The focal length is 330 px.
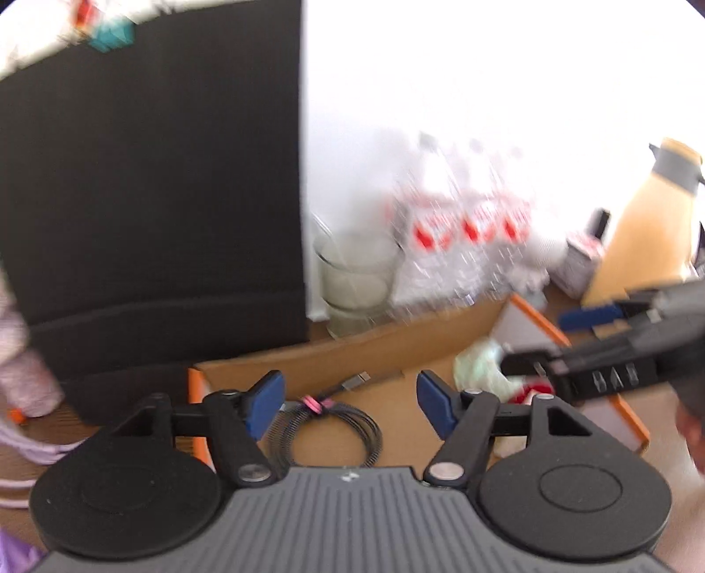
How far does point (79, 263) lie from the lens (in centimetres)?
17.5

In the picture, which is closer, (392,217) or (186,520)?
(186,520)

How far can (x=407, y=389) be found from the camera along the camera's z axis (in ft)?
1.023

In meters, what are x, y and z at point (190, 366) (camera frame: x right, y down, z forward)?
(-0.136, 0.060, 0.252)

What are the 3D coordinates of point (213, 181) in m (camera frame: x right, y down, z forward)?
(-0.084, -0.069, 0.180)

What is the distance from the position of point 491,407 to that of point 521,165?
0.350 m

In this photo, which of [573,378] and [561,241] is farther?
[561,241]

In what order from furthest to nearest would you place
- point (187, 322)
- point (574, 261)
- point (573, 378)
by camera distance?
1. point (574, 261)
2. point (187, 322)
3. point (573, 378)

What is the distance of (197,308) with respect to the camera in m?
0.225

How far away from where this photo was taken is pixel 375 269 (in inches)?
12.30

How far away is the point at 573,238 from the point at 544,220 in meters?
0.152

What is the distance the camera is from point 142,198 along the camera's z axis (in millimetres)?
171

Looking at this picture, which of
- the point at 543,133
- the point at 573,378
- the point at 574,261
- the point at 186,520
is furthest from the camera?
the point at 574,261

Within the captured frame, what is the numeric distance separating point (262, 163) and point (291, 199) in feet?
0.096

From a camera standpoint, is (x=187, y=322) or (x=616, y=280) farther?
(x=616, y=280)

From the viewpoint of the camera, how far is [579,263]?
1.454 ft

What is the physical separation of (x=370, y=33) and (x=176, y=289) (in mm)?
283

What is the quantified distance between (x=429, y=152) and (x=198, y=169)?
218 millimetres

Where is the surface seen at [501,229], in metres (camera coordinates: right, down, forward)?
(0.180, -0.079, 0.359)

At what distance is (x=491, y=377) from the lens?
0.863 ft

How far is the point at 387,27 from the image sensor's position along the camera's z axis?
9.33 inches

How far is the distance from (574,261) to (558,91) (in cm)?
27.5

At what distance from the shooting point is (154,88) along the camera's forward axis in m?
0.139
